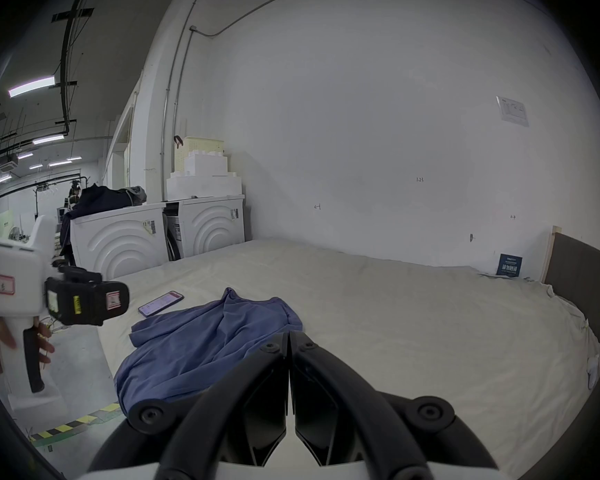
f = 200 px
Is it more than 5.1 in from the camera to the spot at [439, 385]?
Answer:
yes
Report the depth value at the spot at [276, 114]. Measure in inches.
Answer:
51.6 in
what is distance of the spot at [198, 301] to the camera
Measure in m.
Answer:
0.571 m
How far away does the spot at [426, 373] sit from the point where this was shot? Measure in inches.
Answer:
11.4 in
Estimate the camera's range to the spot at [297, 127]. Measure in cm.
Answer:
125.0 cm
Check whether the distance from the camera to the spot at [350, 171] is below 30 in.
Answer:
no
